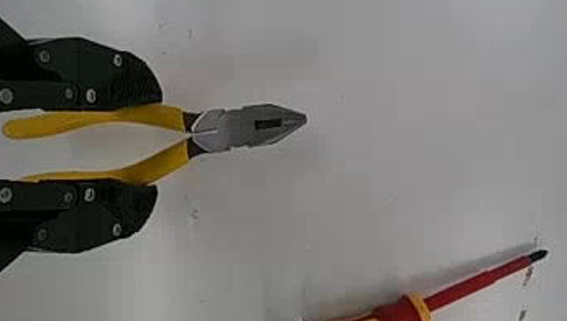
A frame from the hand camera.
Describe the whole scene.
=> A black two-fingered gripper reaches in from the left, around the yellow handles of a pair of pliers with grey metal jaws. At the bottom right, a red and yellow screwdriver with a dark tip is partly in view. Both tools are seen against a pale grey surface with a few small marks.
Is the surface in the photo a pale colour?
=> Yes, it's pale grey.
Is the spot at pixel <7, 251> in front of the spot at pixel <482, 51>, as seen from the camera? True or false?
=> true
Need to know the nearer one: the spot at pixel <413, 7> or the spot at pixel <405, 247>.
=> the spot at pixel <413, 7>
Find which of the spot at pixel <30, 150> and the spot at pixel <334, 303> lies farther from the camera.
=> the spot at pixel <334, 303>
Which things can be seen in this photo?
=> Pliers, a screwdriver, gripper fingers and a pale surface.
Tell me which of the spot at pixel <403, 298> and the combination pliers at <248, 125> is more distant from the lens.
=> the spot at pixel <403, 298>
